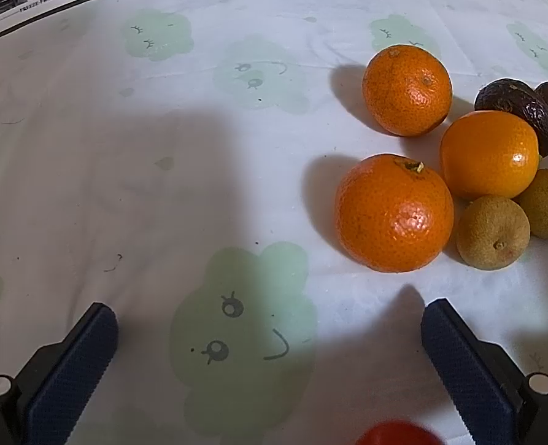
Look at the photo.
Q: From where this photo was taken, how far away is point column 463, row 352?
A: 8.3 cm
Q: From this vantage point, how far off is point column 175, row 116?
A: 16.4 cm
Q: Give me the difference in range between point column 498, row 77 and point column 203, row 168, the first being farther.
A: 3.9 cm
